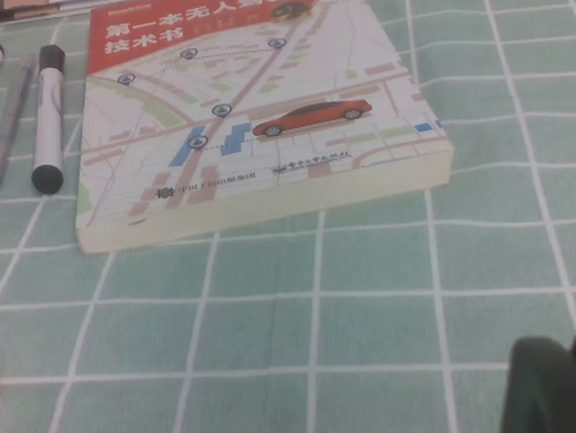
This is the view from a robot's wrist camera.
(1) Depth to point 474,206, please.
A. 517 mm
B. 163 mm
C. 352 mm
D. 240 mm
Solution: C
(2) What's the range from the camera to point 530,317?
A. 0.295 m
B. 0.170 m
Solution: A
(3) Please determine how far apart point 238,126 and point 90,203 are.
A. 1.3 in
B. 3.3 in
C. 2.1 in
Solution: B
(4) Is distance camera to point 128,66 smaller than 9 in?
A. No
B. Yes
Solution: A
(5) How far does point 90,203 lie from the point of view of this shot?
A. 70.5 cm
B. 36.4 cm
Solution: B
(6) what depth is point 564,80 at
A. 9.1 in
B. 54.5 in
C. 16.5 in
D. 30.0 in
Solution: C
